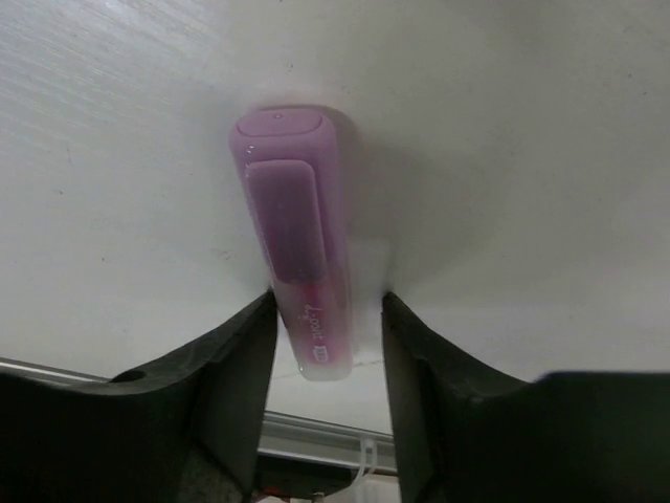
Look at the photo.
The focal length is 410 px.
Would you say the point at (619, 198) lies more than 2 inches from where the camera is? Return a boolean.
true
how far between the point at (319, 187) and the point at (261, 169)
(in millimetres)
13 millimetres
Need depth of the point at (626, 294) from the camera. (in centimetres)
14.5 centimetres
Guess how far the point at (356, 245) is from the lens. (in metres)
0.126 metres
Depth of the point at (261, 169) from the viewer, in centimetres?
8.5 centimetres
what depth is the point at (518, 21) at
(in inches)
3.1 inches
